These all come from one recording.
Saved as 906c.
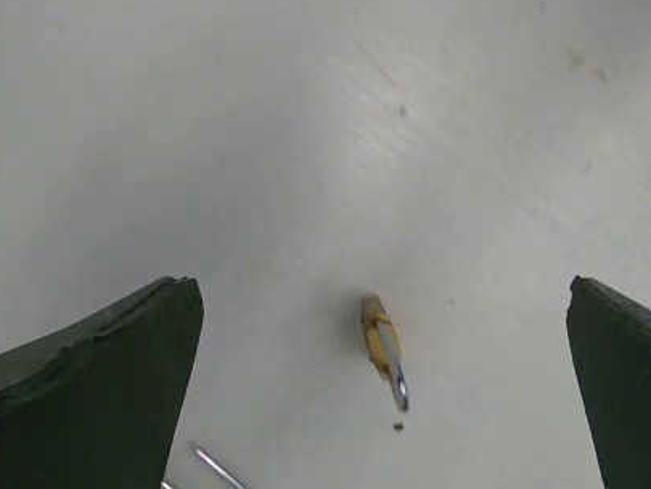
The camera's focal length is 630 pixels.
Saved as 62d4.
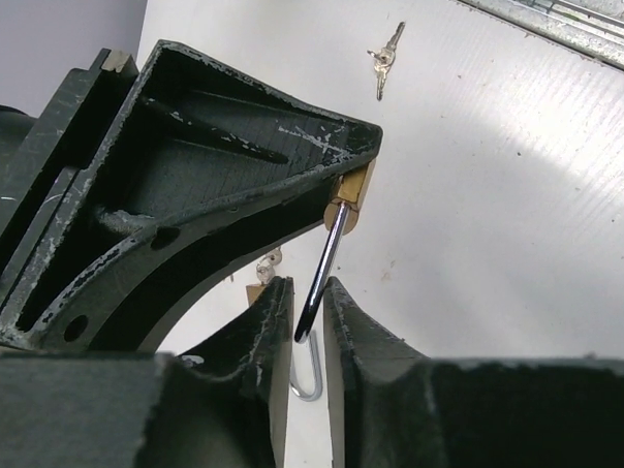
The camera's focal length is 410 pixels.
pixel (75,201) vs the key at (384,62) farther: the key at (384,62)
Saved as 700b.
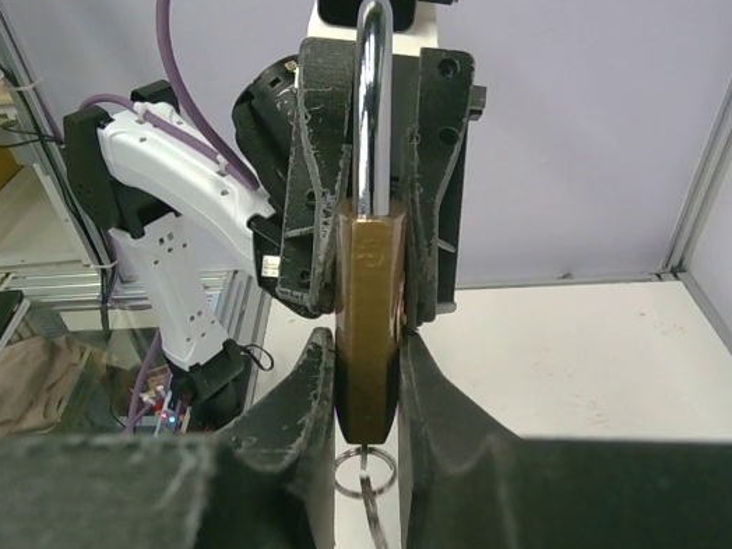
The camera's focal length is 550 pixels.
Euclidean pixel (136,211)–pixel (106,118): 0.091 meters
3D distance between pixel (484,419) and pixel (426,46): 0.186 meters
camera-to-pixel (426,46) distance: 0.228 meters
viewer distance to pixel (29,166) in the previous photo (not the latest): 0.111 meters
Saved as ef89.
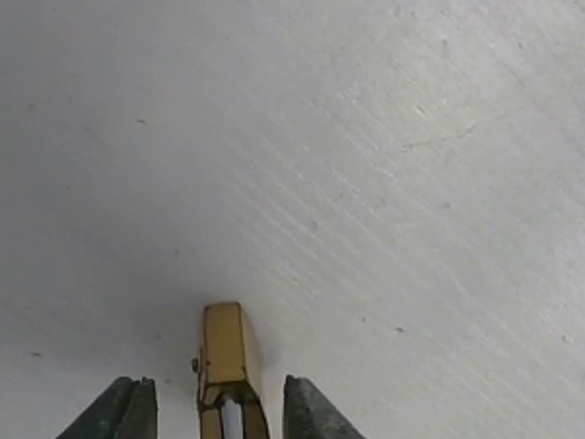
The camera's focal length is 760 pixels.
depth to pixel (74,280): 0.146 meters
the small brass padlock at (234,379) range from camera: 0.133 meters
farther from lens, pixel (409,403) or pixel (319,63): pixel (409,403)
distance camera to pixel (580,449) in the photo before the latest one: 0.034 meters
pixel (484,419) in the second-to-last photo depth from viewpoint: 0.085 meters
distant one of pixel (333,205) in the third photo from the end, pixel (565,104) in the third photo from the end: pixel (565,104) in the third photo from the end
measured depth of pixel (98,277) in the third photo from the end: 0.103 meters
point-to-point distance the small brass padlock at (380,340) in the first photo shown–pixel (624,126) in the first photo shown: 0.148 meters
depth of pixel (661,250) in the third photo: 0.971 meters
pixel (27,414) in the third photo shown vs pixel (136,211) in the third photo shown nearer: pixel (136,211) in the third photo shown
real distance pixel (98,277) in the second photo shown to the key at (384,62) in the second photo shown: 0.294 meters
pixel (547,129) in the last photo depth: 0.143 meters
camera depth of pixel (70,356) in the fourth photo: 0.154 meters
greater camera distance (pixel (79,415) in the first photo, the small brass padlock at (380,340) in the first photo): the small brass padlock at (380,340) in the first photo
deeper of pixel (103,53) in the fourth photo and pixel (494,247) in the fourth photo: pixel (494,247) in the fourth photo
